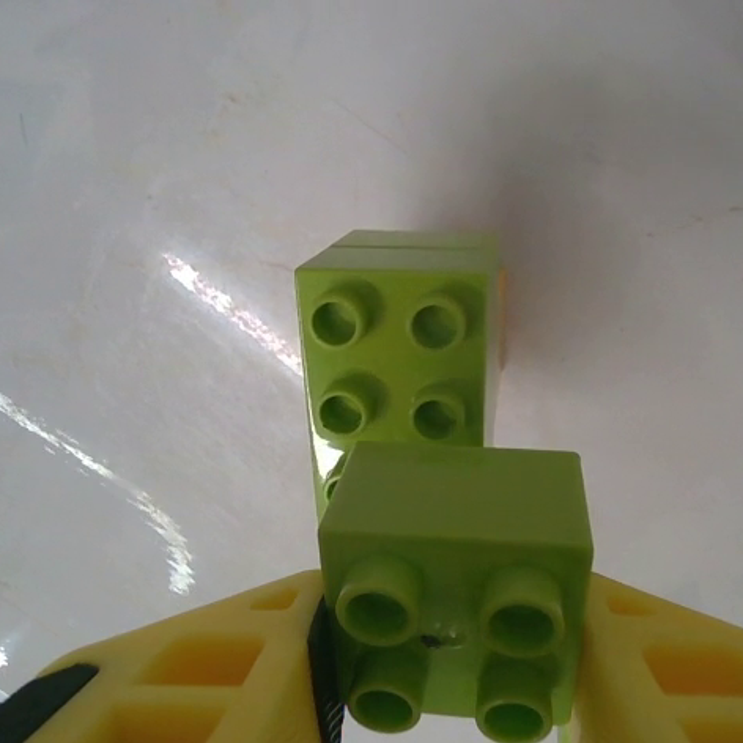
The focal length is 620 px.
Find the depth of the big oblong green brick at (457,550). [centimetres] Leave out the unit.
7.2

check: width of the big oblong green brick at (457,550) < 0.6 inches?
No.

